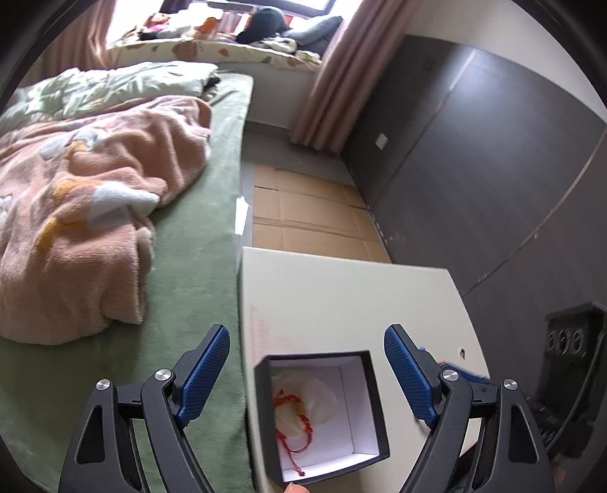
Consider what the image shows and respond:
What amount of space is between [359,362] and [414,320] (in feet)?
0.583

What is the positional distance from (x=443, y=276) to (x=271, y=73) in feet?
5.088

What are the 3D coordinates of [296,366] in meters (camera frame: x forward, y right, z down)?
(0.214, -0.009, 0.102)

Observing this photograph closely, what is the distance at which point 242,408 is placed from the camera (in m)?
0.192

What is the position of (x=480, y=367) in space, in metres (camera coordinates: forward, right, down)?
(0.325, 0.340, 0.201)

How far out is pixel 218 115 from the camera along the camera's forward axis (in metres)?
0.558

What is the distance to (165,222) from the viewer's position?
0.281 m

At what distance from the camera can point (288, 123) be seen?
4.914 ft

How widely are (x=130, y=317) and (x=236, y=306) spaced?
0.404ft

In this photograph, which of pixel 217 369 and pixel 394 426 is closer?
pixel 217 369

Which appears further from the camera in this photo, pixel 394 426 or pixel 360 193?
pixel 360 193

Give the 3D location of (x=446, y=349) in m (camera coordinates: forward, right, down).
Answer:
(0.329, 0.242, 0.147)

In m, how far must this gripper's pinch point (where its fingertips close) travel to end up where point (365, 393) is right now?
0.129

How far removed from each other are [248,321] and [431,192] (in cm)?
99.2

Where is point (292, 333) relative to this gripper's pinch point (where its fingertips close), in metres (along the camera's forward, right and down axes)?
(0.130, -0.014, 0.046)

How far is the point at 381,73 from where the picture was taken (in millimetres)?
1149

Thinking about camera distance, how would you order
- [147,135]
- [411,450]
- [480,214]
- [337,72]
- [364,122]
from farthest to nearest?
[364,122]
[337,72]
[480,214]
[147,135]
[411,450]

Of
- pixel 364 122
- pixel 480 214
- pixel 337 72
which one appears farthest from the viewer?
pixel 364 122

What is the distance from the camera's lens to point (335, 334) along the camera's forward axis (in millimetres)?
280

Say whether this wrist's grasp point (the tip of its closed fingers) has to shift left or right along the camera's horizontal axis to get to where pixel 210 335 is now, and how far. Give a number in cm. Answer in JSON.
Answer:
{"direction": "left", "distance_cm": 4.4}

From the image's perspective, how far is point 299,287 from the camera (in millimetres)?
304

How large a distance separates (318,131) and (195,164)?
4.469ft

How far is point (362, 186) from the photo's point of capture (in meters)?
1.439

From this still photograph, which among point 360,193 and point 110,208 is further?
point 360,193

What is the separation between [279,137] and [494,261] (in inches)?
62.27

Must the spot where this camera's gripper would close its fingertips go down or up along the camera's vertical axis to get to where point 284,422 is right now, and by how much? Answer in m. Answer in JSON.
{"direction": "down", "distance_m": 0.119}

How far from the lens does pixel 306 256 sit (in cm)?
34.1
